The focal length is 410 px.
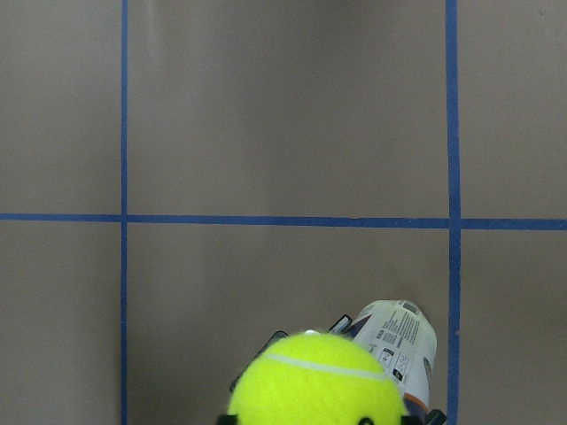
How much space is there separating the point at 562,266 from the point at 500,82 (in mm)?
171

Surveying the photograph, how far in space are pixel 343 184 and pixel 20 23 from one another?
1.836ft

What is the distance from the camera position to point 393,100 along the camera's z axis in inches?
15.98

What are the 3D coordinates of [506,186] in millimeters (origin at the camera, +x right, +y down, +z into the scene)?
(201, -22, 369)

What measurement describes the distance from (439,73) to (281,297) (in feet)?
0.922

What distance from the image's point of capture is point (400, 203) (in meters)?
0.404

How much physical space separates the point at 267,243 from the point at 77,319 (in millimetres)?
318

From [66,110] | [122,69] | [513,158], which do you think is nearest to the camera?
[513,158]

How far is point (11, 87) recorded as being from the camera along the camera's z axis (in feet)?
2.047

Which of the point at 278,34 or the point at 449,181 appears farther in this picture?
the point at 278,34

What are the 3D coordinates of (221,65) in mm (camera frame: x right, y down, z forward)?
(-74, -172, 481)

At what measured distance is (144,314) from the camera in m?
0.528

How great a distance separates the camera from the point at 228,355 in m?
0.481

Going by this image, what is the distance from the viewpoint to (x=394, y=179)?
406 millimetres

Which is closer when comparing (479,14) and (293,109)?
(479,14)

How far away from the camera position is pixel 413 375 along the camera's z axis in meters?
0.241

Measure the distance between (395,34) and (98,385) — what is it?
57.4 centimetres

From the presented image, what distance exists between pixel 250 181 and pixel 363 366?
34.3 cm

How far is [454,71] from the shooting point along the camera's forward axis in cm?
38.5

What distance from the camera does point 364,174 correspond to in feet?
1.371

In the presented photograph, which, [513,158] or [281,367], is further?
[513,158]

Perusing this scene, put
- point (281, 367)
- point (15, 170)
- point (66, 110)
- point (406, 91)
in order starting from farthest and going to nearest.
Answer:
1. point (15, 170)
2. point (66, 110)
3. point (406, 91)
4. point (281, 367)

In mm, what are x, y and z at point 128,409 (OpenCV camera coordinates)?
(-205, 263, 540)
